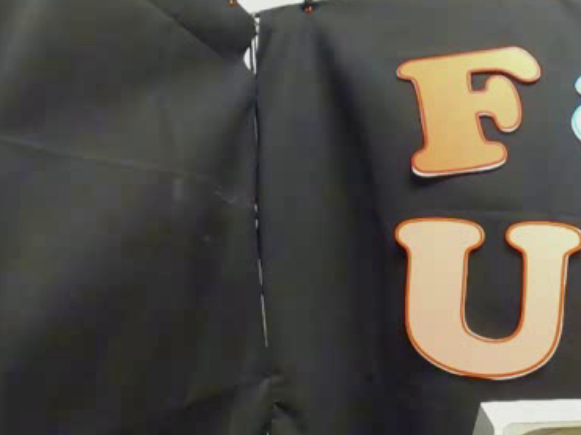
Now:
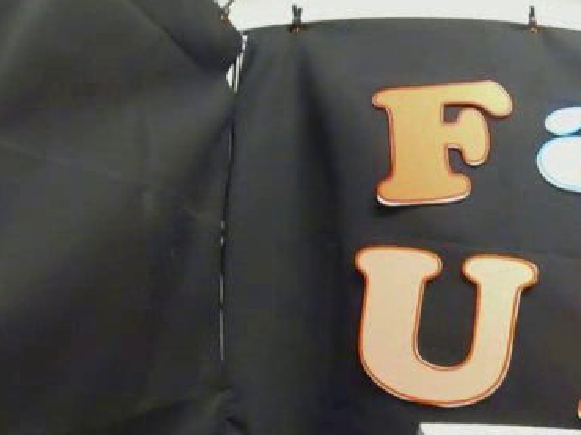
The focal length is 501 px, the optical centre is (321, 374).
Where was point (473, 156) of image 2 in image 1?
[506, 122]
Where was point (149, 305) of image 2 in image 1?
[189, 294]
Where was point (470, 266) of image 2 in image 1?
[514, 234]
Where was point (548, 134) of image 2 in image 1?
[580, 97]
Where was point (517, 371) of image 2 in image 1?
[569, 339]
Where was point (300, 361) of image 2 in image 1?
[348, 342]
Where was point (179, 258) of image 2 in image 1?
[215, 244]
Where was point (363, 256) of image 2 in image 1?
[403, 230]
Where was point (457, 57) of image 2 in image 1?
[478, 25]
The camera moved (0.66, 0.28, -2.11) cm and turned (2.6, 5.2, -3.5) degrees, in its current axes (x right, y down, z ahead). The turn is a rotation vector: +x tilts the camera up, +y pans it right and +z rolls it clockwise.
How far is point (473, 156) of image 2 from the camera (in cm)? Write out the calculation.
Match in image 1: (506, 122)
Lens distortion: too large to triangulate
Depth ~ 83.0 cm
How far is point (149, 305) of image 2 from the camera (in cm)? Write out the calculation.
Match in image 1: (189, 294)
Lens distortion: too large to triangulate
Depth ~ 74.5 cm
